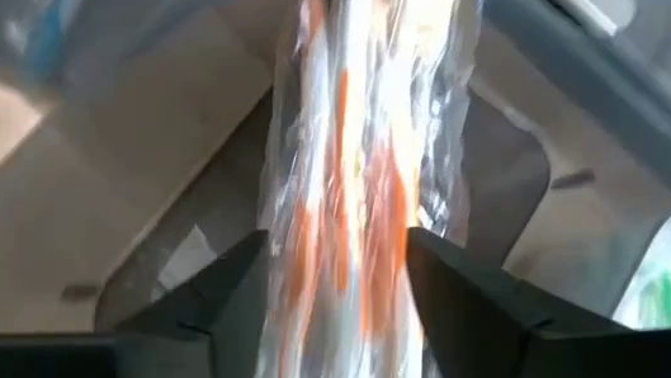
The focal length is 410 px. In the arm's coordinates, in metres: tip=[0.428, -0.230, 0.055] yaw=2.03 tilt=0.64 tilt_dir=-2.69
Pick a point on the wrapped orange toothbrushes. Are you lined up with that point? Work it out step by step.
Wrapped orange toothbrushes: at (324, 287)
Spot straight below the gripper: (343, 242)
Offset right in the image: about -0.005 m
Offset up in the image: about -0.012 m
Image right, in the arm's axes = (cos(yaw), sin(yaw)) = (cos(2.03), sin(2.03)) = (-0.443, 0.896)
Image up, in the arm's axes = (-sin(yaw), cos(yaw)) = (-0.896, -0.443)
Move = offset right * image right + offset up * image up = -0.005 * (-0.443, 0.896) + (-0.012) * (-0.896, -0.443) = (0.013, 0.001) m
New position = tip + move = (0.428, -0.230) + (0.013, 0.001) = (0.441, -0.229) m
Length of the move = sqrt(0.013^2 + 0.001^2) = 0.013 m
Lined up (within 0.02 m)? 0.013 < 0.02, so yes
